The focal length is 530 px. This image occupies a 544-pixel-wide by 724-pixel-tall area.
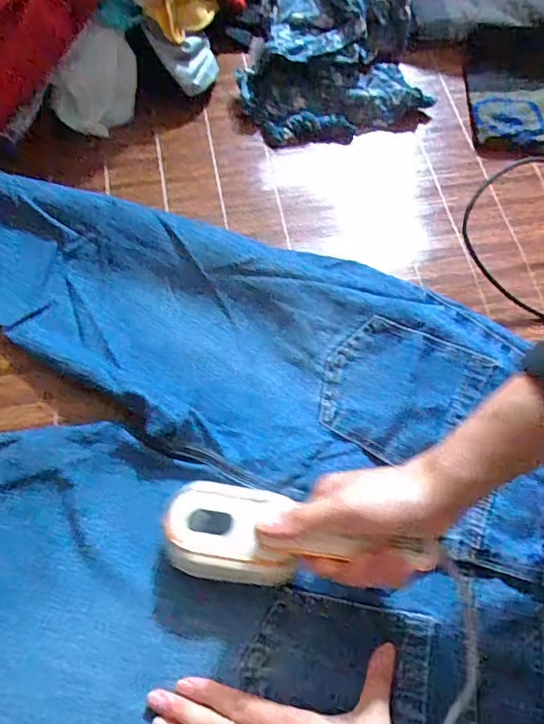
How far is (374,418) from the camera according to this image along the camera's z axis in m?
0.474

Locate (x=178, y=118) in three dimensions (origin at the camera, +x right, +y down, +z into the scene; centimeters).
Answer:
(-11.0, -28.8, 62.5)

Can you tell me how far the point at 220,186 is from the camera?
1.927ft

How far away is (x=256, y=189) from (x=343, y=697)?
0.487 m

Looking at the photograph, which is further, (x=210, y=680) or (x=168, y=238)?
(x=168, y=238)

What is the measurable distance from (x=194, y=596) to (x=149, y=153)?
472mm

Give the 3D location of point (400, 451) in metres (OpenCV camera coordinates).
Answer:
(0.112, 0.078, 0.462)

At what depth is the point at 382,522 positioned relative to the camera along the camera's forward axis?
0.336 m

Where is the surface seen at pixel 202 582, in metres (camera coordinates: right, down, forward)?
(-0.056, 0.178, 0.427)

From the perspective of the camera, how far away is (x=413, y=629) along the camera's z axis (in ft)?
1.356

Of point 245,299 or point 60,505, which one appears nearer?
point 60,505

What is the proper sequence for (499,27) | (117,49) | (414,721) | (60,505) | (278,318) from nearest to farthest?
1. (414,721)
2. (60,505)
3. (278,318)
4. (117,49)
5. (499,27)

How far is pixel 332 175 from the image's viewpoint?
59.1 cm

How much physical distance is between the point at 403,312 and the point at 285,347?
117 millimetres

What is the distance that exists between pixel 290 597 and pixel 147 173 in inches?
18.14

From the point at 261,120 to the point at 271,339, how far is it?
0.925ft

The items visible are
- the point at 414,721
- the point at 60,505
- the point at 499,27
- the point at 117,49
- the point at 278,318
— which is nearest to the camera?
the point at 414,721

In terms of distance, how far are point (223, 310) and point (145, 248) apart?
0.098m

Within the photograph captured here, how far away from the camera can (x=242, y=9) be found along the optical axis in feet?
2.216

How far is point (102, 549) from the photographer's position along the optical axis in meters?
0.429

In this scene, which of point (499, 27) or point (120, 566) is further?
point (499, 27)

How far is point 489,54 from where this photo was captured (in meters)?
0.716

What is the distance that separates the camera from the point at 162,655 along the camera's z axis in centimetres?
40.4
